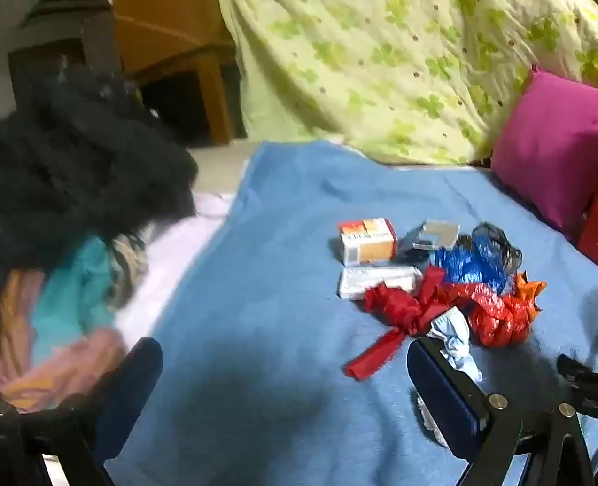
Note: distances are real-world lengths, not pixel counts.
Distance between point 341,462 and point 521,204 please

67 cm

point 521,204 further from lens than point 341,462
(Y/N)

Y

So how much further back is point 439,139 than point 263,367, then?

53 cm

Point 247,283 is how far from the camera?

39 cm

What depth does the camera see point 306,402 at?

24 cm

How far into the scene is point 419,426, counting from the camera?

20 cm

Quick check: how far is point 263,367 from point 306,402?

6 cm

